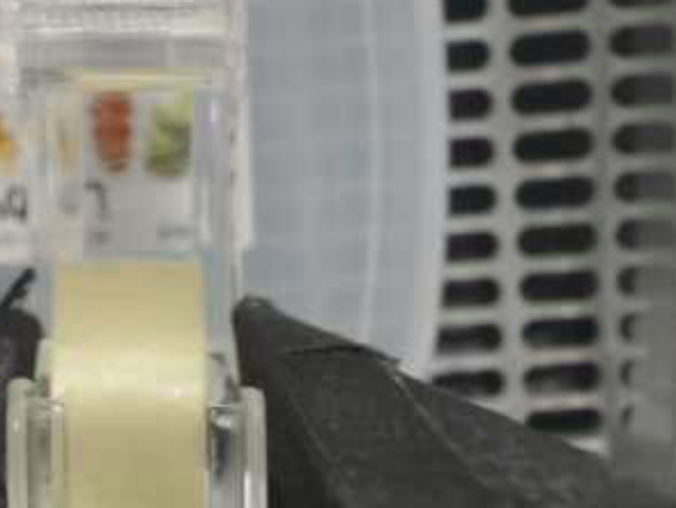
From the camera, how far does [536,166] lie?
439mm

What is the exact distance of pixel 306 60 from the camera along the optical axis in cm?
35.4

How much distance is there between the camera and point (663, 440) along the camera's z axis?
447 millimetres

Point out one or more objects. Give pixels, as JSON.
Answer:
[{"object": "tape dispenser", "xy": [127, 428]}]

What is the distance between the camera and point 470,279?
17.59 inches

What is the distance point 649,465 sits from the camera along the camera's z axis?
0.454 metres

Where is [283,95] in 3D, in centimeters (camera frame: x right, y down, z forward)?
(-1.3, -3.8, 35.5)

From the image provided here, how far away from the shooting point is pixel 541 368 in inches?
17.80

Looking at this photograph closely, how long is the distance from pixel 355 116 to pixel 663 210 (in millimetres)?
123

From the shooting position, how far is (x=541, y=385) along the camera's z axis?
45.1 centimetres

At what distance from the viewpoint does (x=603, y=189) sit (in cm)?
44.2

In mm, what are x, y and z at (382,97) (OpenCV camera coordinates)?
(11, -38, 357)
